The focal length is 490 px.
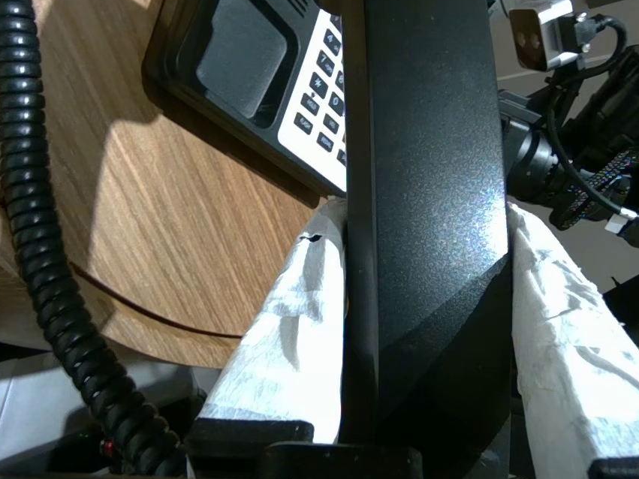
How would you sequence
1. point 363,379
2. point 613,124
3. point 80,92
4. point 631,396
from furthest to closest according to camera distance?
point 613,124 → point 80,92 → point 363,379 → point 631,396

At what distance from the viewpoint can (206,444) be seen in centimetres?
6.4

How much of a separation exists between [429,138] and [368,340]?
1.63 inches

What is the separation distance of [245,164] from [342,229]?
0.647 ft

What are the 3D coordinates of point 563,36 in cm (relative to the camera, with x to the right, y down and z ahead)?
(15.8, -13.2, 29.8)

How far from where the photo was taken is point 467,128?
0.319 ft

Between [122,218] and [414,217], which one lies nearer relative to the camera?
[414,217]

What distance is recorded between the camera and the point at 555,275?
0.269 ft

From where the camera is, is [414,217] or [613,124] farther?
[613,124]

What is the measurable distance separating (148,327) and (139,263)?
3.1 centimetres

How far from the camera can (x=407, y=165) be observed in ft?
0.312

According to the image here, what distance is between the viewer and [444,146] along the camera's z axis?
96 mm

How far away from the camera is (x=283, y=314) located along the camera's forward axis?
0.259 feet

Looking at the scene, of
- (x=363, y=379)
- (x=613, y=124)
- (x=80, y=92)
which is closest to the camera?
(x=363, y=379)

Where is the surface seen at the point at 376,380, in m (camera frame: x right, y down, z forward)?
(0.011, 0.026, 0.090)

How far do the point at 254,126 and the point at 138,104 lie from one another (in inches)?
2.13

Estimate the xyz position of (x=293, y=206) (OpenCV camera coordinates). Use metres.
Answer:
(-0.015, -0.021, 0.321)

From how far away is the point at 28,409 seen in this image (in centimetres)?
56.8

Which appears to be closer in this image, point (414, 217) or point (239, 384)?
point (239, 384)

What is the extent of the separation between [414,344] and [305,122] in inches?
8.37

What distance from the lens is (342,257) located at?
0.095 m

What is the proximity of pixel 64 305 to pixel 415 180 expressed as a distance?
146mm

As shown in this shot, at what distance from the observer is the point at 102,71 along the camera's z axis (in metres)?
0.228
